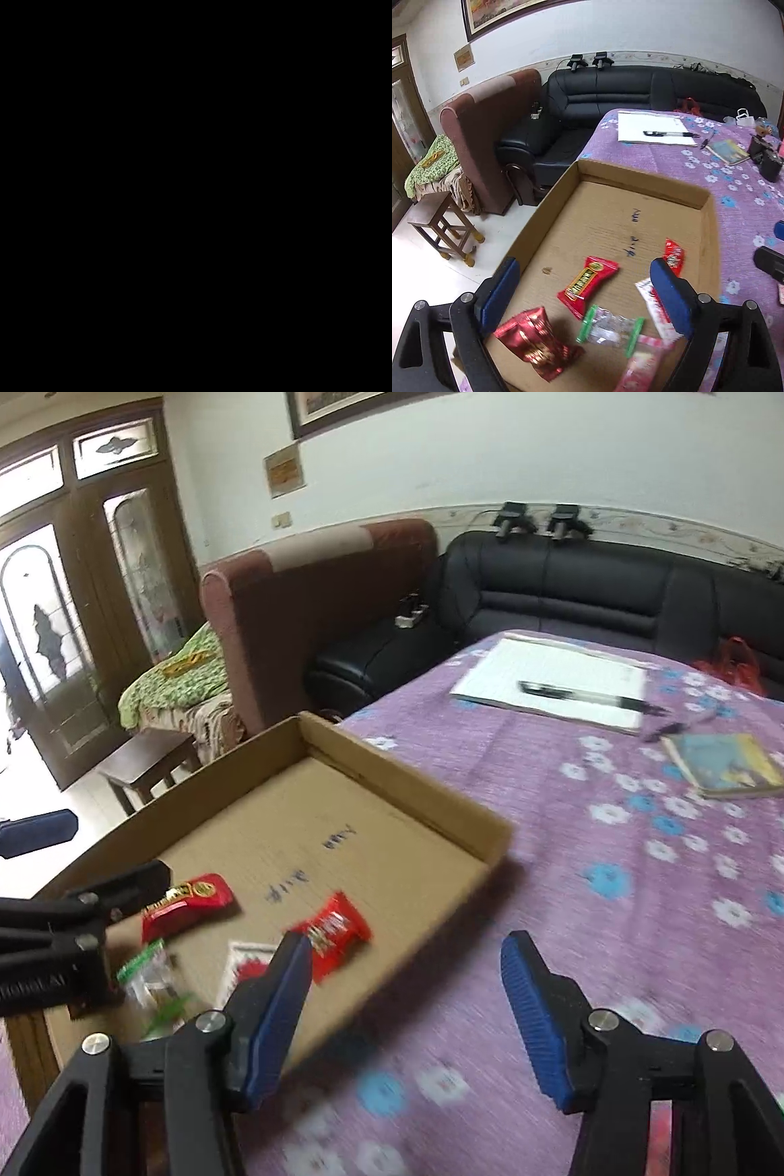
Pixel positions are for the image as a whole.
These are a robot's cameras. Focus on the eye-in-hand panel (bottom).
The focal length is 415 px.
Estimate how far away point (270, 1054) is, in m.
0.076
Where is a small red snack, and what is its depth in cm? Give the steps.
Position in the image: (337, 927)
Endpoints: (311, 917), (347, 957)
Size in the image = √((347 - 311)² + (957 - 917)²) = 54 px
Real size ≈ 2.8 cm
Distance = focal length · real size / size in the image = 415 · 2.8 / 54 = 21.5 cm
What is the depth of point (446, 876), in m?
0.237
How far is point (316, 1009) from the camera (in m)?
0.186
